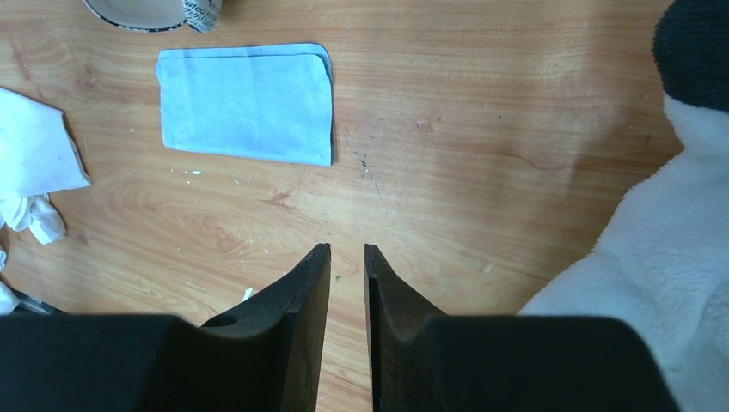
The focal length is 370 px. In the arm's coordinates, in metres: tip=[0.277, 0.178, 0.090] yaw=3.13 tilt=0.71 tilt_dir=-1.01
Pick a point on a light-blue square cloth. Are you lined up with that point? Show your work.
Light-blue square cloth: at (244, 94)
Spot straight below the gripper: (404, 205)
Offset right in the picture: about -0.107 m
Offset up in the picture: about 0.061 m
Picture right, in the arm's axes = (cos(yaw), sin(yaw)) = (cos(3.13), sin(3.13)) = (-1.000, 0.012)
Picture up, in the arm's axes = (-sin(yaw), cos(yaw)) = (-0.012, -1.000)
Move = offset right * picture right + offset up * picture up = -0.107 * (-1.000, 0.012) + 0.061 * (-0.012, -1.000) = (0.106, -0.062) m
Target = tip + move = (0.277, 0.178) + (0.106, -0.062) = (0.383, 0.116) m
Distance to move = sqrt(0.106^2 + (-0.062)^2) = 0.123 m
Lined up (within 0.02 m)? 0.123 >= 0.02, so no
